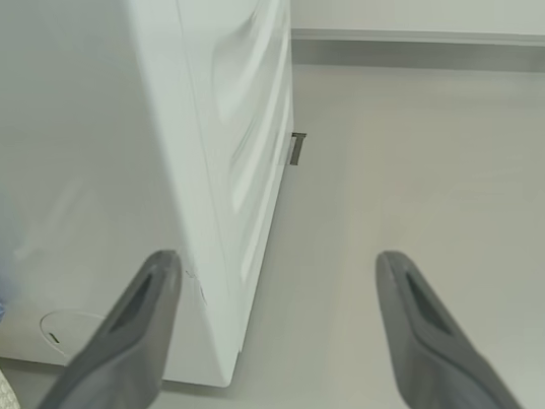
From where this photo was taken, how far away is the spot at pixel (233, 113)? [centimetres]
42.8
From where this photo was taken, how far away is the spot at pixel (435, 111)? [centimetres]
89.8
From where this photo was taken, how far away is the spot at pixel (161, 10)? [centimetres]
26.4
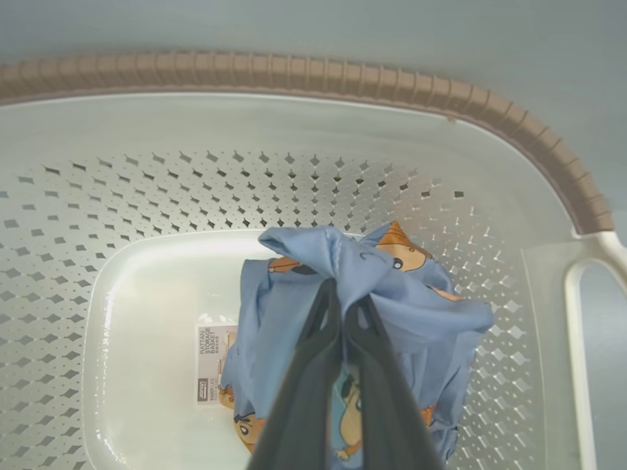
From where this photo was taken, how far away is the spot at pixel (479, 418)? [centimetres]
16.5
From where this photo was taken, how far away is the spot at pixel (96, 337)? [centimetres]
21.6
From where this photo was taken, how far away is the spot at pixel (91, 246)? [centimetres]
21.1
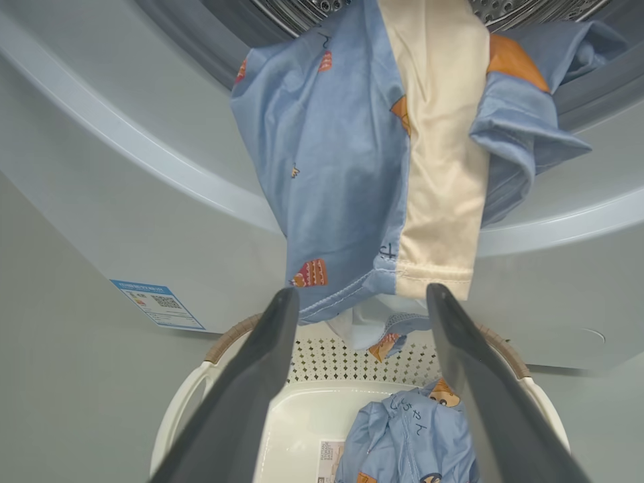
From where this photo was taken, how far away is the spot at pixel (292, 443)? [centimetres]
35.5
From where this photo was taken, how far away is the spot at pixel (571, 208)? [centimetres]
21.0
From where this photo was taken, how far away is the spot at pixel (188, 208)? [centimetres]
24.7
